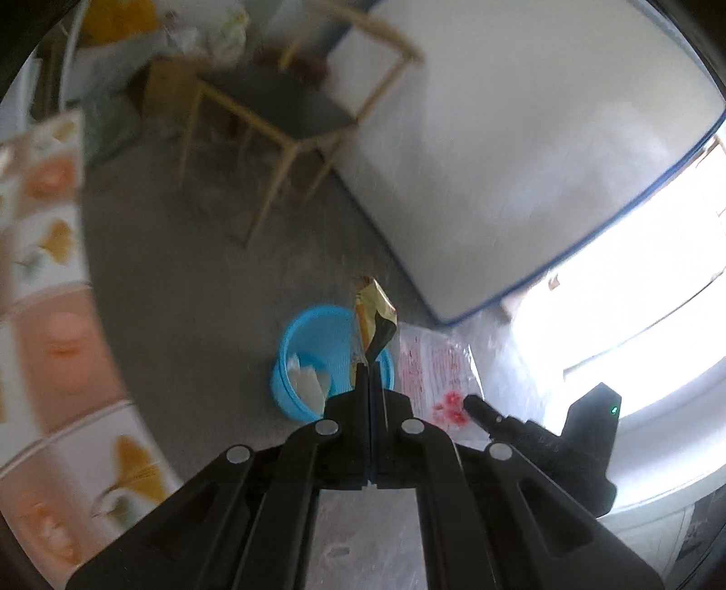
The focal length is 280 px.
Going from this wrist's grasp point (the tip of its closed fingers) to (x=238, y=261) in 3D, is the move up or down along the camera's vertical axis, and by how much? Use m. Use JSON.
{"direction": "up", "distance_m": 0.162}

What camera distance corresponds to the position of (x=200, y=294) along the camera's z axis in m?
0.635

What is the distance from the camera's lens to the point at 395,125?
92.9cm

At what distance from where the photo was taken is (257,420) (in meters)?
0.591

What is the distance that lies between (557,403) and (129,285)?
238.3 cm

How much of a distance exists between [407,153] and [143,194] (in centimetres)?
94.8

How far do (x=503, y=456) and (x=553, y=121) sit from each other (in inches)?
40.04

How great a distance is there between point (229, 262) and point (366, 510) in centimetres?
79.6

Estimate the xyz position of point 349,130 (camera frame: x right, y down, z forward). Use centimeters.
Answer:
(-3.8, -48.0, 66.1)

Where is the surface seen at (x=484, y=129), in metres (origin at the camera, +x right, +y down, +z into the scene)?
(0.413, -0.598, 0.747)

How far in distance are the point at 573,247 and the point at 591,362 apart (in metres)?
1.630

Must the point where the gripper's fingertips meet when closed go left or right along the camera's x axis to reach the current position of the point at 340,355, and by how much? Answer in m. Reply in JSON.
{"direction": "left", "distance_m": 0.058}

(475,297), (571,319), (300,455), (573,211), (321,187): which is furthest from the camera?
(571,319)

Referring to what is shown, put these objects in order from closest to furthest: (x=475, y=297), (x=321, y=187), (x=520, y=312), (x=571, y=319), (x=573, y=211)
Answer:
(x=573, y=211)
(x=475, y=297)
(x=321, y=187)
(x=520, y=312)
(x=571, y=319)

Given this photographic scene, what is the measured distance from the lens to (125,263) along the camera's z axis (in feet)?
1.726

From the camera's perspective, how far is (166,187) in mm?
679

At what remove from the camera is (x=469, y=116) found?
757 millimetres

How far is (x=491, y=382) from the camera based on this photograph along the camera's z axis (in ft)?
3.831

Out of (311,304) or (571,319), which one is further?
(571,319)

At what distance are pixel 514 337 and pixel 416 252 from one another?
923 millimetres

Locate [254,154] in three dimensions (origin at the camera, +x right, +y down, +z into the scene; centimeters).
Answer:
(-45.2, -62.5, 97.3)

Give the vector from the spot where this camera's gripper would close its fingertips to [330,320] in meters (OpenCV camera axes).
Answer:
(-0.073, -0.001, 0.482)

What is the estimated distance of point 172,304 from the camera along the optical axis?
57.7cm

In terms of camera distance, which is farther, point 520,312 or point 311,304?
point 520,312

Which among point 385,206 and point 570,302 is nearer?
point 385,206

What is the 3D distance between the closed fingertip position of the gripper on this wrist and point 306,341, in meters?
0.531

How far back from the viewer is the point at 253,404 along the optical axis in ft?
1.976
